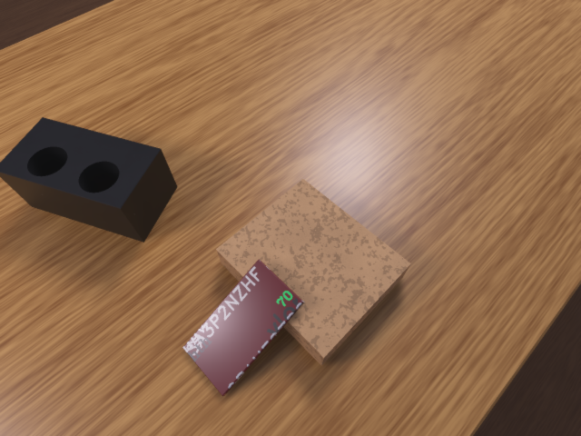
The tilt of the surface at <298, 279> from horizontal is 0°.
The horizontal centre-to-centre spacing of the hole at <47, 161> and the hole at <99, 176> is 47 mm.
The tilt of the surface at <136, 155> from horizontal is 0°.
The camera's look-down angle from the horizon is 58°.
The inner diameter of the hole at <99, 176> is 30 mm.
